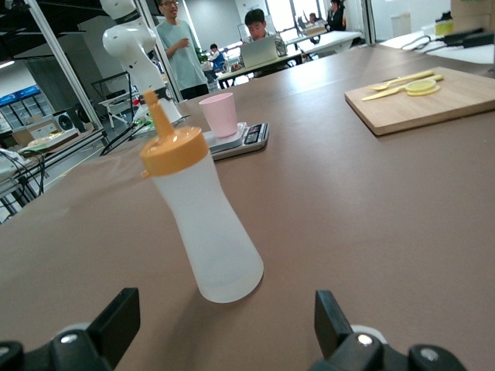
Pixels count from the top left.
- tool tip to the bottle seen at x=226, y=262 along axis: 4 in.
- forward TCP travel left to the orange cap: 3 in.
- gripper line to the orange cap, vertical (wrist cam): Up by 3 in.
